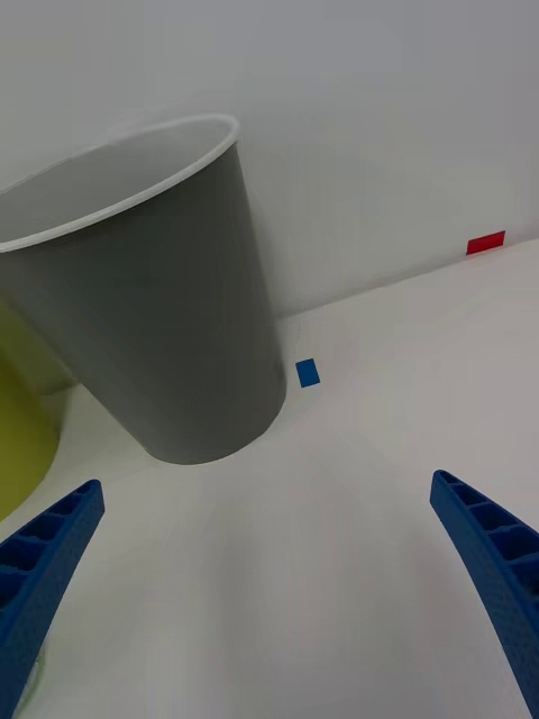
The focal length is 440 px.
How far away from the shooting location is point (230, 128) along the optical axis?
0.957 feet

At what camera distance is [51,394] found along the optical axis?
523mm

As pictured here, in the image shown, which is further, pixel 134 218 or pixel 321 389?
pixel 321 389

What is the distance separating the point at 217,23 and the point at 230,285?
0.216 m

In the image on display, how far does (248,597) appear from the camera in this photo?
288 mm

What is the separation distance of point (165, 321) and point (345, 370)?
202 millimetres

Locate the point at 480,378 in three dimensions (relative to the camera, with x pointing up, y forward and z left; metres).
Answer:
(-0.015, 0.374, -0.181)

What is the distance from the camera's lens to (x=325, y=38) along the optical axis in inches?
14.08

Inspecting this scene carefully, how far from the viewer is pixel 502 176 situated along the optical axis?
46.2cm

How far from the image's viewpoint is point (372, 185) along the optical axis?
1.454 feet

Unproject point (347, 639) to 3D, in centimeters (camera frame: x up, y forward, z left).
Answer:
(-16.3, 25.5, -4.6)

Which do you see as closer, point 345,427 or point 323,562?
point 323,562

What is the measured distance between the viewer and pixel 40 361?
0.497 metres

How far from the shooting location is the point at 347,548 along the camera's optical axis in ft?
0.967

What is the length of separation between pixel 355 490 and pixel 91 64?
0.385m

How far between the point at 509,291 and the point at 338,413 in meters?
0.228

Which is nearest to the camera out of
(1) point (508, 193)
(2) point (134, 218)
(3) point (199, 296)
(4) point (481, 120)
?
(2) point (134, 218)

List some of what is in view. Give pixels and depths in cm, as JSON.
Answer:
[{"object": "gray bin", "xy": [170, 326], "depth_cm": 28.4}, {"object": "green bin", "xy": [21, 416], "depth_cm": 40.1}]
